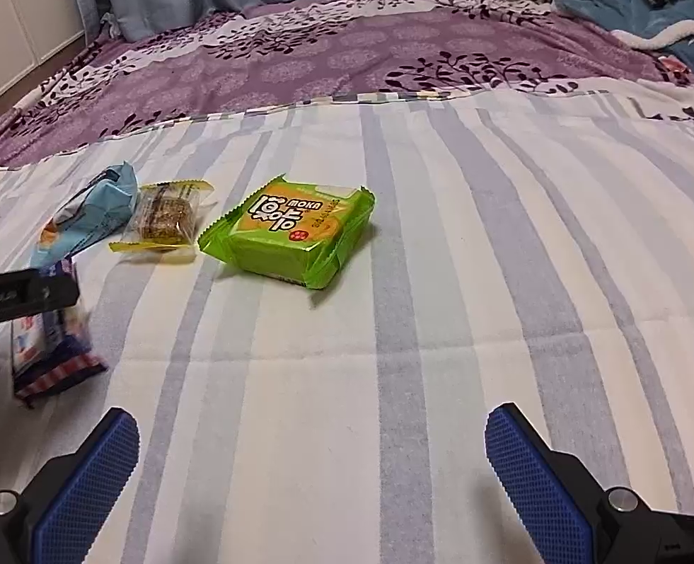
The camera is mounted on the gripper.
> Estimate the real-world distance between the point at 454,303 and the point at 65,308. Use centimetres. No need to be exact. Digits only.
19
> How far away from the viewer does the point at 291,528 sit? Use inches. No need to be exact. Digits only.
5
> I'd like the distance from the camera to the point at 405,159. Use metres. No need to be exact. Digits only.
0.31
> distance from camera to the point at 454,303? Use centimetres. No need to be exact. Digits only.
20
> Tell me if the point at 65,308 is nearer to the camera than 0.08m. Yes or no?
No.
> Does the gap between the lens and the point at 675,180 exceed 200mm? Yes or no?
Yes.
